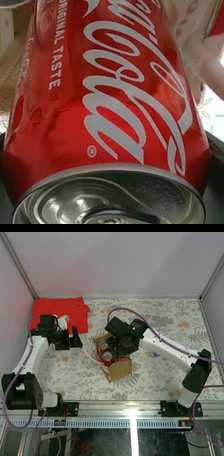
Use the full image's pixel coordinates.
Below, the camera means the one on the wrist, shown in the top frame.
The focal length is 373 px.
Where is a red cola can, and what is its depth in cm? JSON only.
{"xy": [105, 83], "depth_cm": 10.2}
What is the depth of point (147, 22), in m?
0.133
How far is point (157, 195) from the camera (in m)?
0.097
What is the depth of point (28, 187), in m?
0.094
